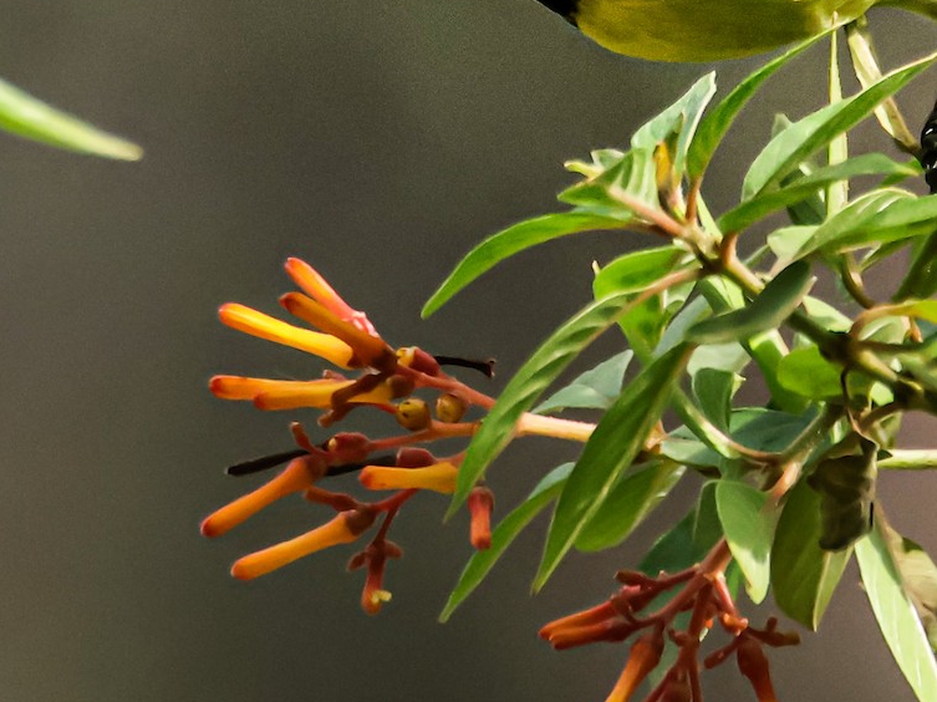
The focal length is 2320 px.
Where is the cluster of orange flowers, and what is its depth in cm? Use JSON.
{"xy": [349, 448], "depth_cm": 17.6}
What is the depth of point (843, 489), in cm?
17.1
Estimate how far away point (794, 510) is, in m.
0.18
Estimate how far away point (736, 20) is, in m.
0.23
